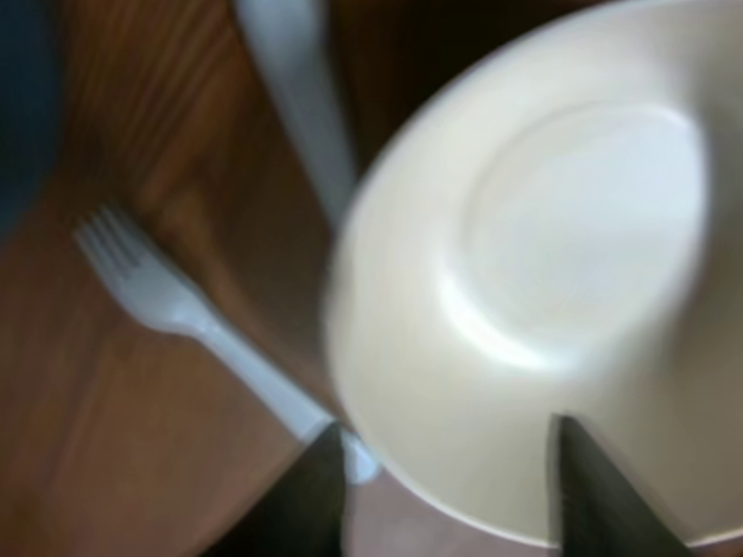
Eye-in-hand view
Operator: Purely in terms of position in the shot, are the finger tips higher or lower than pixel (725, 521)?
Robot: higher
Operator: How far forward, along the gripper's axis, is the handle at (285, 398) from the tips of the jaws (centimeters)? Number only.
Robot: 11.6
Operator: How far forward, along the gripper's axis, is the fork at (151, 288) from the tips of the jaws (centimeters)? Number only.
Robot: 10.6
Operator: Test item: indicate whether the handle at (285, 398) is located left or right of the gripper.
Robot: left
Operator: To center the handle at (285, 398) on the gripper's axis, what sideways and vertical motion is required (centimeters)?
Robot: 6.4 left; 8.7 down
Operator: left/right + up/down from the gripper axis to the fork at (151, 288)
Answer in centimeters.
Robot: 10.4 left; 2.8 down
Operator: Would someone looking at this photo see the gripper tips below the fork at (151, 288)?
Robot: yes
